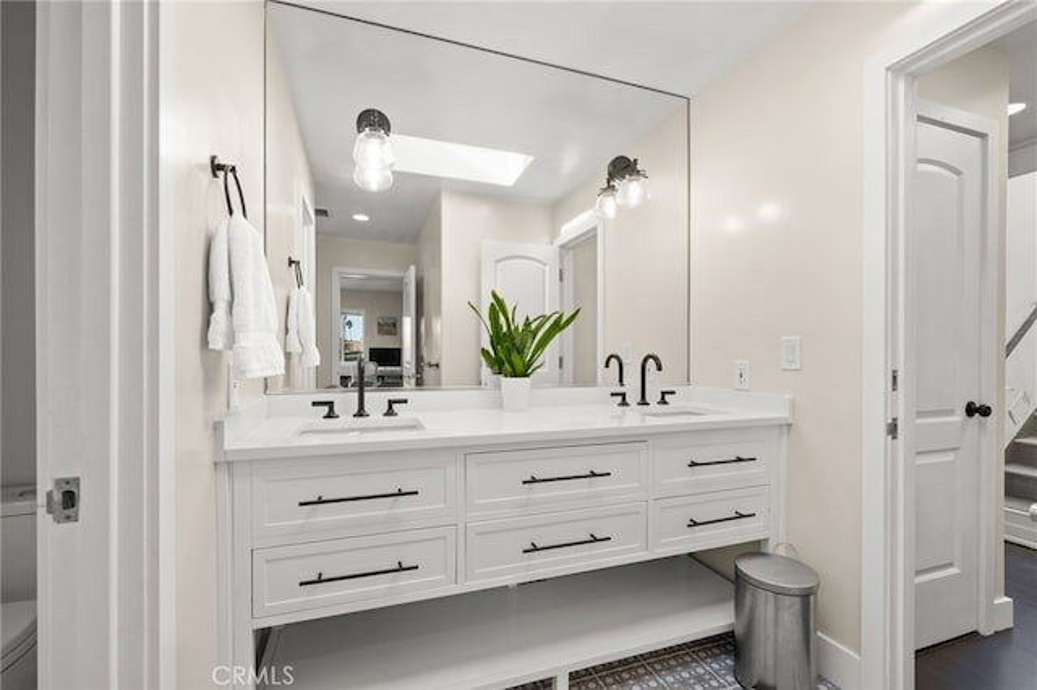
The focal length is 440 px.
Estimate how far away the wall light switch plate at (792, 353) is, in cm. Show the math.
Edges: (790, 336), (791, 370)
Physical size ≈ 13.1 cm
Apparent size = √((791 - 790)² + (370 - 336)²) = 34 px
Distance from the camera = focal length · physical size / apparent size = 440 · 13.1 / 34 = 169.5 cm
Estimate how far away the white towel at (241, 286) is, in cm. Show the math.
Edges: (225, 218), (250, 378)
Physical size ≈ 36.4 cm
Apparent size = √((250 - 225)² + (378 - 218)²) = 162 px
Distance from the camera = focal length · physical size / apparent size = 440 · 36.4 / 162 = 98.9 cm
